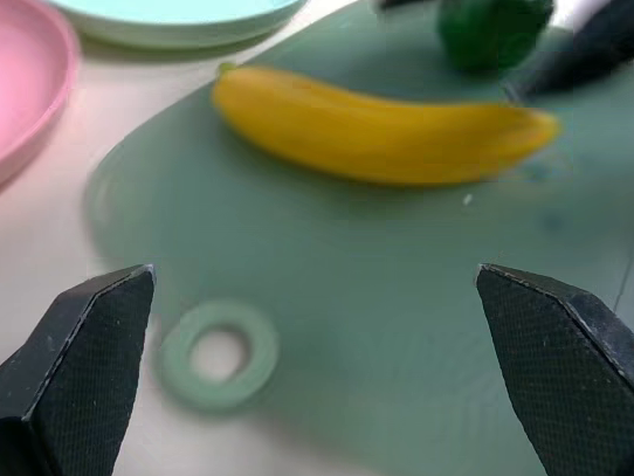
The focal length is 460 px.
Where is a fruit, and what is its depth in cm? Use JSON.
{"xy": [326, 128], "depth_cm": 18.9}
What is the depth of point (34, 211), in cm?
18.7
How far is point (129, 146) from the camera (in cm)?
21.0
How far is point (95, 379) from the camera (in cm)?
7.1
